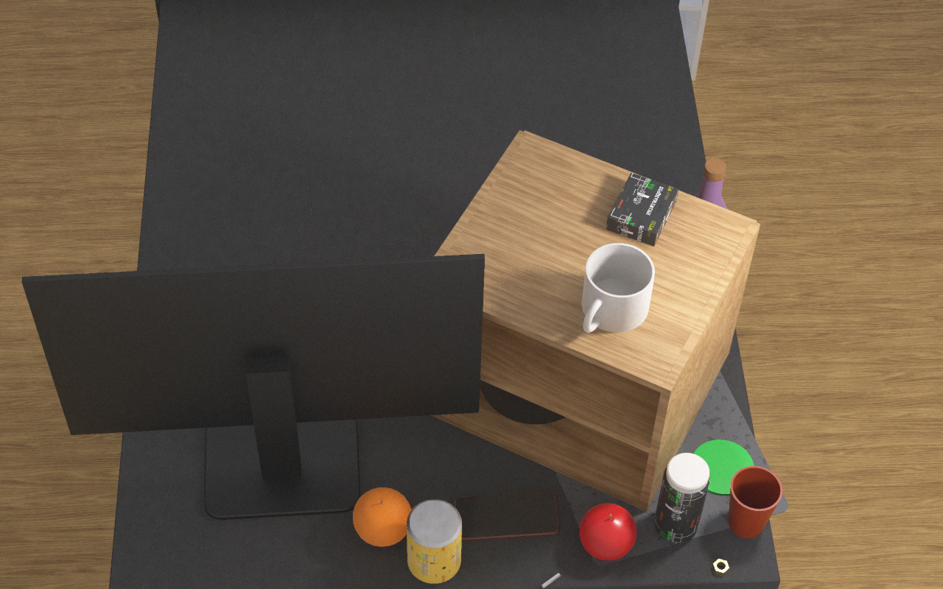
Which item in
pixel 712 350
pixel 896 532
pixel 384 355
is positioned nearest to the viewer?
pixel 384 355

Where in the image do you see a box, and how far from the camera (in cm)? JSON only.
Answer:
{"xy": [642, 209], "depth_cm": 228.5}

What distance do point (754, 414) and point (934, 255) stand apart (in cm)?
62.3

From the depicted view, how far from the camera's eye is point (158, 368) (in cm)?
220.1

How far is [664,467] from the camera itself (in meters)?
2.382

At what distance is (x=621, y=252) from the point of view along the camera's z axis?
219.8cm

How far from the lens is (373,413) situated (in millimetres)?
2326

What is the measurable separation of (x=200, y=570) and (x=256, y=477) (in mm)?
158

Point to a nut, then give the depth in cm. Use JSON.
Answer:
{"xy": [720, 563], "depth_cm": 233.4}

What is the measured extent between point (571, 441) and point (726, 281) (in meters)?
0.357

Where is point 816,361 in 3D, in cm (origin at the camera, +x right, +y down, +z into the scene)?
(74.0, 14.5, 361.8)

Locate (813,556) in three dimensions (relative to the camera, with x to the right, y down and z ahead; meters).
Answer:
(0.677, 0.518, 3.335)

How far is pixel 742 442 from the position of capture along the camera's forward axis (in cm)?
245.8

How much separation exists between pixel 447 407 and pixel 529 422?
174 mm

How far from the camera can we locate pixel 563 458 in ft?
7.944

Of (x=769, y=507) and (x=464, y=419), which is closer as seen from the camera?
(x=769, y=507)

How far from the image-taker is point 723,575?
7.633 ft

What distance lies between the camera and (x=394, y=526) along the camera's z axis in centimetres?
229.6

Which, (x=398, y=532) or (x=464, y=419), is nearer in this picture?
(x=398, y=532)
